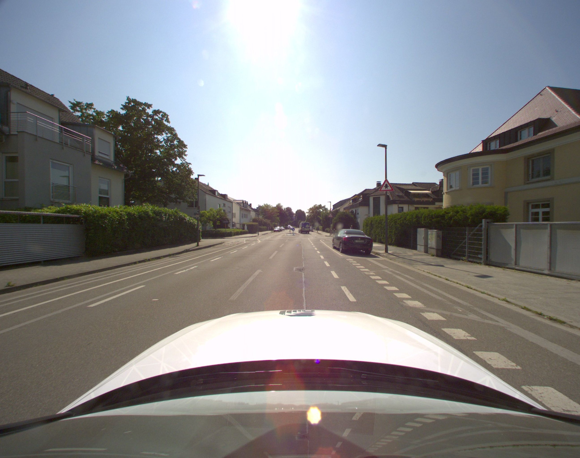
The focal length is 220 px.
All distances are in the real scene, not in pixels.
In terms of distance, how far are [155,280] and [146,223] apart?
991 centimetres

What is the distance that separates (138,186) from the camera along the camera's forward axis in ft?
77.9

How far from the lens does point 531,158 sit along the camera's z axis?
15193mm

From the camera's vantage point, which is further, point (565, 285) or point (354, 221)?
point (354, 221)

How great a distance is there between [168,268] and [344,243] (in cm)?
871

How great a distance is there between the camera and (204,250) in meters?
15.1

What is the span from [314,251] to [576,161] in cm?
1640

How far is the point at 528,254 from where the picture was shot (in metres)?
7.44

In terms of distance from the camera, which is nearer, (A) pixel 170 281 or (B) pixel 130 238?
(A) pixel 170 281

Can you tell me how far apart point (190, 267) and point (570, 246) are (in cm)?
1215

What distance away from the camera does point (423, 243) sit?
1276 cm

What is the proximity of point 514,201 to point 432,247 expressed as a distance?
1014cm

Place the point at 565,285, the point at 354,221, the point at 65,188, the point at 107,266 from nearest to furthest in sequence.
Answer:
the point at 565,285, the point at 107,266, the point at 65,188, the point at 354,221

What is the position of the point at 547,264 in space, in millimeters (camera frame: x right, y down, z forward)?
(7957, 1144, 6812)

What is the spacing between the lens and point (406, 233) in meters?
16.3

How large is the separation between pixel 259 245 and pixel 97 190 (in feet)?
42.1

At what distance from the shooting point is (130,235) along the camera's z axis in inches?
515

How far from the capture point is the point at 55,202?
1231cm

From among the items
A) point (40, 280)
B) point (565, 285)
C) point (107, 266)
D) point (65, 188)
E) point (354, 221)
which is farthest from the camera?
point (354, 221)

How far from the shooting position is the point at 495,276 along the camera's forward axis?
21.9 ft

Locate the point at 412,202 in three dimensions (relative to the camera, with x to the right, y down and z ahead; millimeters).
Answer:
(21821, -4518, 40119)

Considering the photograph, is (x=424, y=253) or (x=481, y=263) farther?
(x=424, y=253)

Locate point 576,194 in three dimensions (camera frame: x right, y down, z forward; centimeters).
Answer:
(1674, -193, 1285)
